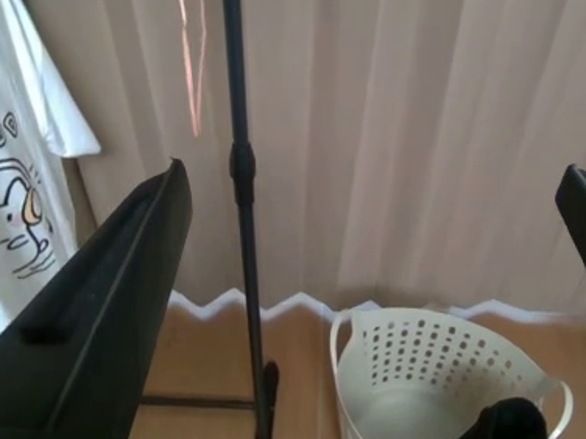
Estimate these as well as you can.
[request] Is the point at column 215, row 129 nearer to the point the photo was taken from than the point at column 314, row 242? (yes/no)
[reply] Yes.
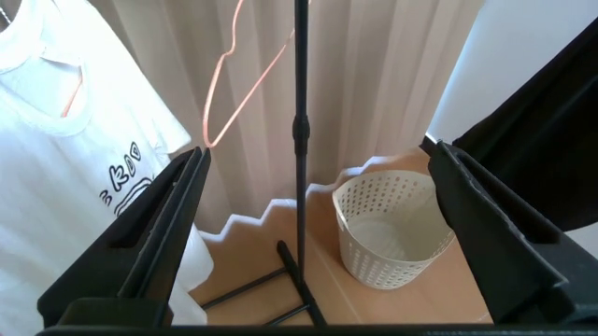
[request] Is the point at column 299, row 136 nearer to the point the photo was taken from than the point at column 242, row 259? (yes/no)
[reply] Yes.
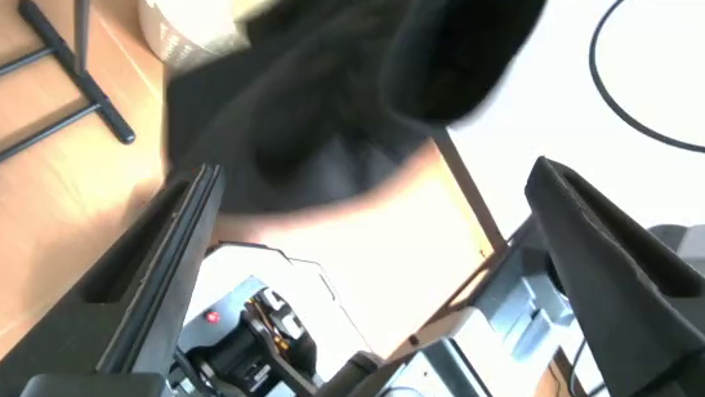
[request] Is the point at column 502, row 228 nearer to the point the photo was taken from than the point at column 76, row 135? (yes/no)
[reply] No.
